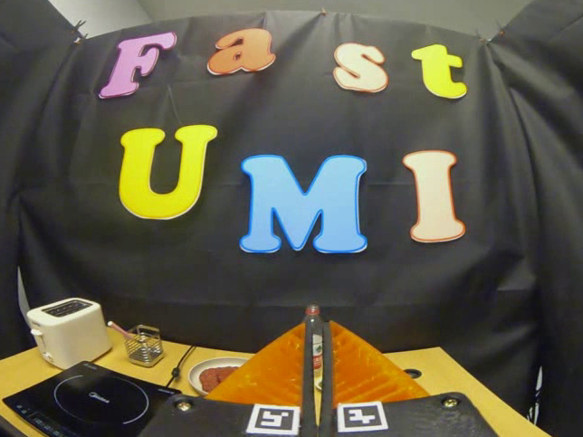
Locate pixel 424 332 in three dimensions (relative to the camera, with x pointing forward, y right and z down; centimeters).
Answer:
(74.1, 38.7, 39.2)

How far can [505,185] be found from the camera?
0.71 meters

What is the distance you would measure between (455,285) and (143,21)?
2.99 metres

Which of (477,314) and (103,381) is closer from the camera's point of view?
(103,381)

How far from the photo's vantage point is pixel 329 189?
0.80 metres

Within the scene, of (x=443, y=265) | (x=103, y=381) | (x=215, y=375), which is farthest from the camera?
(x=443, y=265)

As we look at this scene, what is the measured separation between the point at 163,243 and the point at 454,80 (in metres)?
1.13

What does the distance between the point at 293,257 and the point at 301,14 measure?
3.168 feet

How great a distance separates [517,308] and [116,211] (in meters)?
1.29

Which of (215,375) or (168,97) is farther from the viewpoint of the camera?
(168,97)

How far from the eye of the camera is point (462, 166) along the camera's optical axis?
29.77 inches

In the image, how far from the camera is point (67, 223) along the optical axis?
80.7cm

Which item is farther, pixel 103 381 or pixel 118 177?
pixel 118 177

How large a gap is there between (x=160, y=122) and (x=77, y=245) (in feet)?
1.84

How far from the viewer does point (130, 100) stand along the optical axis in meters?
0.83

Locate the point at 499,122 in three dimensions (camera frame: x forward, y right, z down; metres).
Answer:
(0.722, 0.676, -0.351)

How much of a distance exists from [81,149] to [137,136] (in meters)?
0.26

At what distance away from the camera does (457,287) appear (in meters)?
0.73

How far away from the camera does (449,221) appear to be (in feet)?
2.47

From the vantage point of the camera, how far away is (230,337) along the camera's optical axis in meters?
0.81

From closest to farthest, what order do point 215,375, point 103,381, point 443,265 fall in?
1. point 103,381
2. point 215,375
3. point 443,265

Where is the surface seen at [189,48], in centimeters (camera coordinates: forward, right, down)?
(83.3, -38.2, -68.6)

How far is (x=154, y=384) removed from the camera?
0.48 meters
